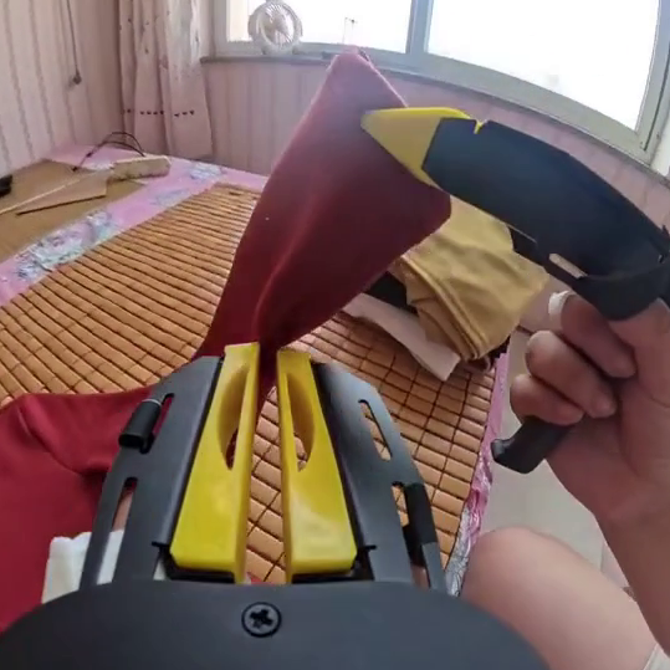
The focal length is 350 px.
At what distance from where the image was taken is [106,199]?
84.0cm

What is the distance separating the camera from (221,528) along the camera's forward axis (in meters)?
0.061

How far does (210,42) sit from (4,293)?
5.123 feet

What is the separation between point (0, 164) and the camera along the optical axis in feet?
3.233

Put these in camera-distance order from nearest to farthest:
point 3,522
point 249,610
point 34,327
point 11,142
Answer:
1. point 249,610
2. point 3,522
3. point 34,327
4. point 11,142

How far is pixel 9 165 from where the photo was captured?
1.027m

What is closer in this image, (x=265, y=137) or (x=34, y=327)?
(x=34, y=327)

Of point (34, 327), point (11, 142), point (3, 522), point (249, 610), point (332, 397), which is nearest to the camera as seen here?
point (249, 610)

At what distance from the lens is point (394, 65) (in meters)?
1.210

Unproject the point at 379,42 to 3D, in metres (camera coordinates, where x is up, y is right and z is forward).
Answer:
(1.227, 0.241, 1.191)

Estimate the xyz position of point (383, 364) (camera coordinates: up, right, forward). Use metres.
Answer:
(-0.045, 0.074, 0.532)

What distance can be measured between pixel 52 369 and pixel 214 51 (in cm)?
171.4

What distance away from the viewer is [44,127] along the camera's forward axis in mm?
1104

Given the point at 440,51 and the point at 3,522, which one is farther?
the point at 440,51

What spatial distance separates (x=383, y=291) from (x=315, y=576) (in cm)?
48.1

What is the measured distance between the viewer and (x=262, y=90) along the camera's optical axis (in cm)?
132.8

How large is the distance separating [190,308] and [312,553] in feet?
1.839

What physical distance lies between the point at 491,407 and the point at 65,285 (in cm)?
80.4

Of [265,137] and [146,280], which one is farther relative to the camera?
[265,137]

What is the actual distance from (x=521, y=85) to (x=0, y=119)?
2212 millimetres

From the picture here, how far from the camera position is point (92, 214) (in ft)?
2.527

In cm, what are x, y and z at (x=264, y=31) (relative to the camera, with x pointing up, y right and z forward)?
(125.6, -23.3, 111.0)

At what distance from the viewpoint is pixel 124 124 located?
146.5 cm
